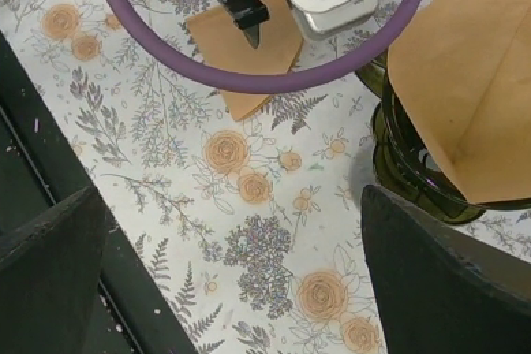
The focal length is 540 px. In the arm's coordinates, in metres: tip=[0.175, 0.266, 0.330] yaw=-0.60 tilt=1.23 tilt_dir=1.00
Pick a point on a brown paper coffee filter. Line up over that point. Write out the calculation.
Brown paper coffee filter: pixel (505, 77)
Going straight down, the gripper lands at: (270, 286)
Error right in the picture ≈ 0.131 m
Error up in the picture ≈ 0.087 m
Picture right, in the arm's axes = (cos(yaw), sin(yaw)) = (cos(-0.60), sin(-0.60)) = (0.825, -0.565)
Picture up, in the arm's axes = (-sin(yaw), cos(yaw)) = (0.565, 0.825)
Move = error right · picture right + error up · picture up = 0.131 · (0.825, -0.565) + 0.087 · (0.565, 0.825) = (0.157, -0.002) m
Goal = tip + move = (0.175, 0.266) + (0.157, -0.002) = (0.332, 0.264) m
Distance to move = √(0.157² + (-0.002)²) = 0.157 m
Already lined up (within 0.02 m)? 0.157 ≥ 0.02, so no
